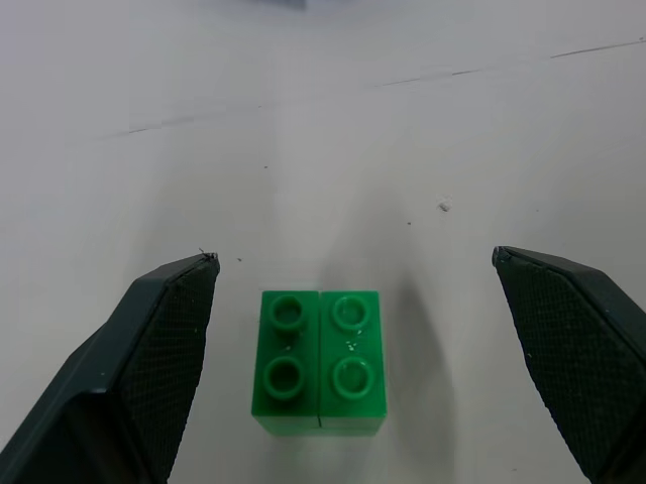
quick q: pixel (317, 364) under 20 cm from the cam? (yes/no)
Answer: yes
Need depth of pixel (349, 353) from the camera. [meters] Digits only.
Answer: 0.095
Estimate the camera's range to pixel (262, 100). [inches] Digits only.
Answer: 7.2
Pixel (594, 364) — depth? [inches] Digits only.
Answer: 2.6
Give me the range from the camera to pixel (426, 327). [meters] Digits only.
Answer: 0.127
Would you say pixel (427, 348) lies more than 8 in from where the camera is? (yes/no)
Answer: no
